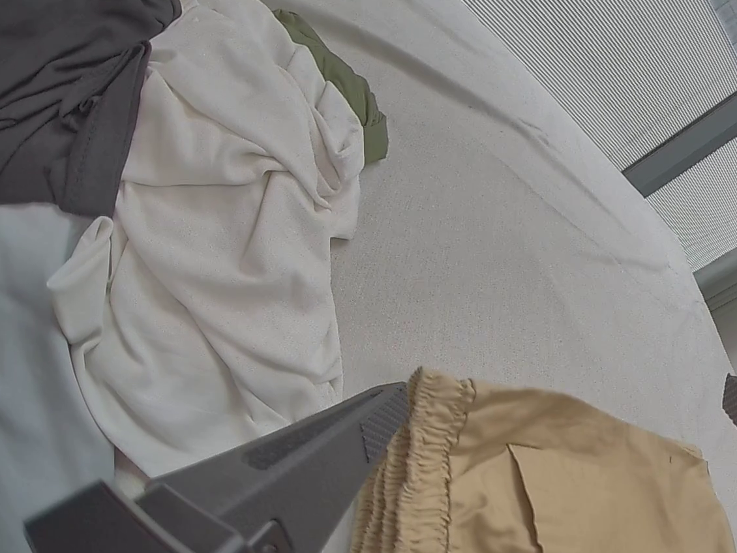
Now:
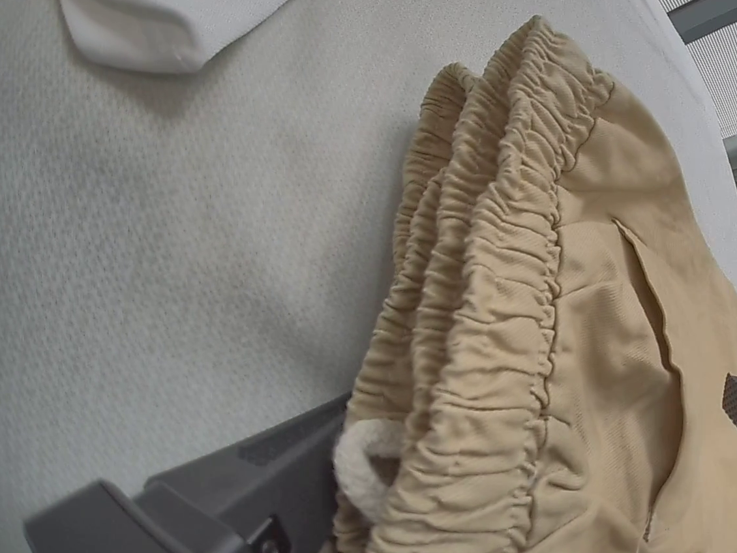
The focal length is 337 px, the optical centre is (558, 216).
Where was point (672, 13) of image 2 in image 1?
[640, 162]
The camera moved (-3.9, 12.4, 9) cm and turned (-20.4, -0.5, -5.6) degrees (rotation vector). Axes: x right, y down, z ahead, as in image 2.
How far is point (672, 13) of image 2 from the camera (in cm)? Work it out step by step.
Same point in image 1: (640, 162)
Lens distortion: too large to triangulate
Estimated depth ~ 120.1 cm
